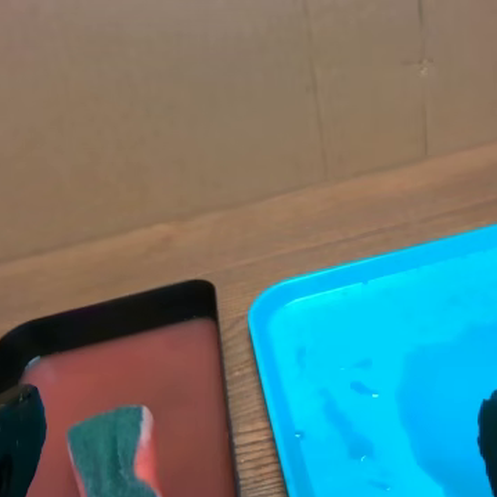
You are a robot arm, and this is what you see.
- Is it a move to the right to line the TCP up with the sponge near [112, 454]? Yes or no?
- No.
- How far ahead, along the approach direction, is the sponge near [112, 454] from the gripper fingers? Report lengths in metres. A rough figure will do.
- 0.12 m ahead.
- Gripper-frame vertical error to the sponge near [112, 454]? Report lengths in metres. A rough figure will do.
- Move the gripper 0.16 m down.
